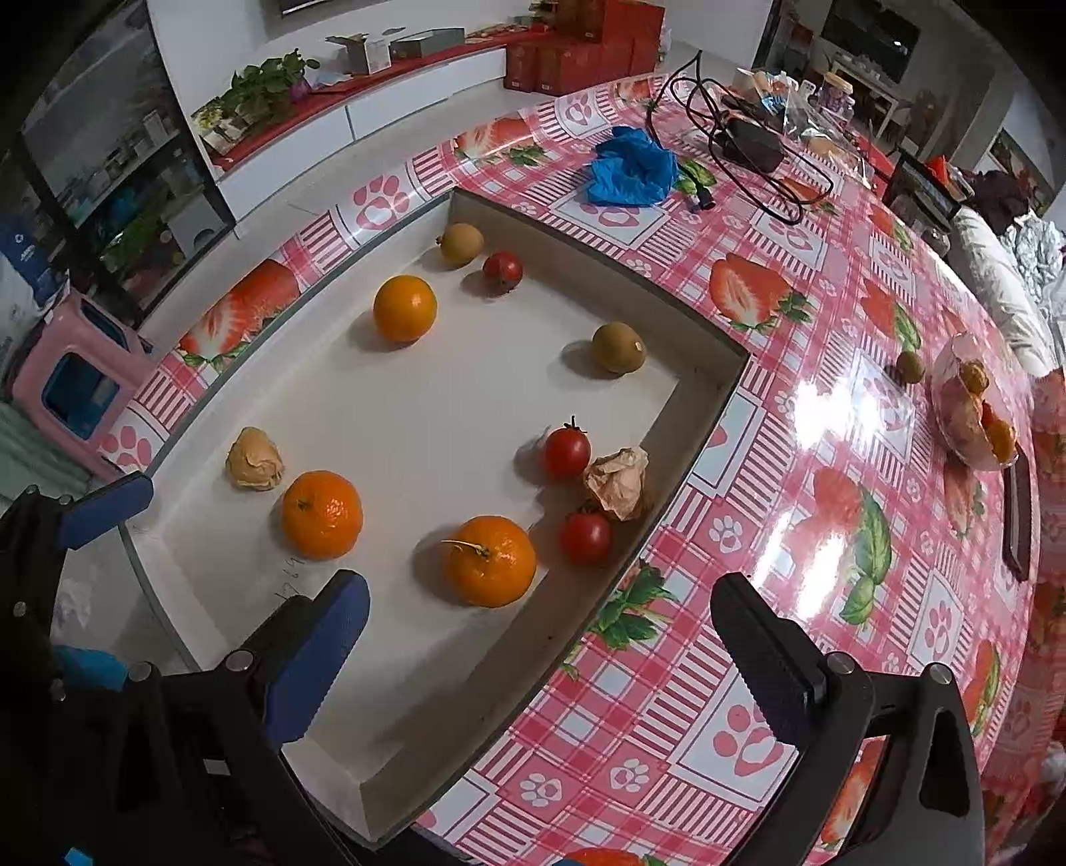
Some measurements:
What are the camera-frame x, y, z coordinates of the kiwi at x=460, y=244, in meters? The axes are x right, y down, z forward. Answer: -0.045, -0.124, 0.216
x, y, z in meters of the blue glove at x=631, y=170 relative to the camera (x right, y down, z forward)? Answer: 0.078, -0.239, 0.277
